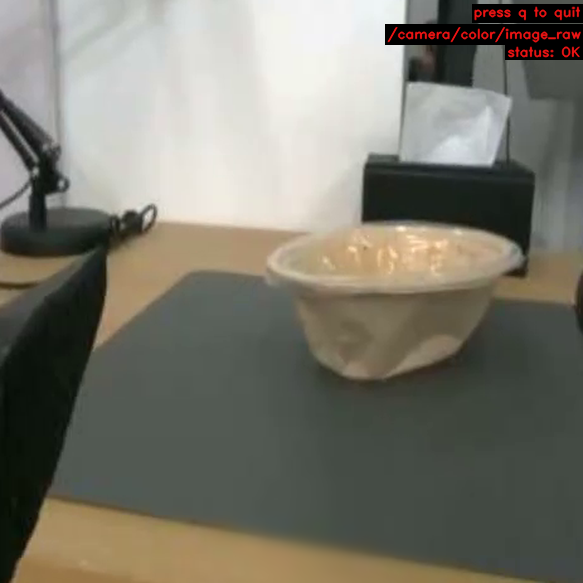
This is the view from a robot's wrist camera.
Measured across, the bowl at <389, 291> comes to 15.0 centimetres.
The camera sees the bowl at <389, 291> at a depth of 40.6 centimetres.
